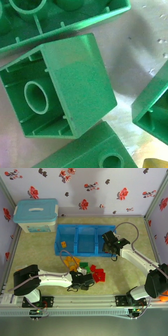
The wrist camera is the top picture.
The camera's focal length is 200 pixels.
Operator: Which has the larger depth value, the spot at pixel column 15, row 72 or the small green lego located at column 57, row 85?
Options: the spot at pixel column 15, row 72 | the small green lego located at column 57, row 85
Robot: the spot at pixel column 15, row 72
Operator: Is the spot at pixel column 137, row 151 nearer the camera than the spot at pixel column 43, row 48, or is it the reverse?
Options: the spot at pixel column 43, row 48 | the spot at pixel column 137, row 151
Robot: the spot at pixel column 43, row 48
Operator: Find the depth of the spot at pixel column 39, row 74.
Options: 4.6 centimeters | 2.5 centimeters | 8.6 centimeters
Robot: 8.6 centimeters
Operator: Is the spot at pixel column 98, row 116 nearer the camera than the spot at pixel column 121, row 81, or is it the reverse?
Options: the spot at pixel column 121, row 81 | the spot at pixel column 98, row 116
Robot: the spot at pixel column 98, row 116
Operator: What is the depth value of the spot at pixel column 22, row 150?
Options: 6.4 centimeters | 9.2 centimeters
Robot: 9.2 centimeters
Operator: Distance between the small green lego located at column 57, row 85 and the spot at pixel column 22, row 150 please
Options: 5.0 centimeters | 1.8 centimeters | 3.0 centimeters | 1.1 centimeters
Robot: 5.0 centimeters
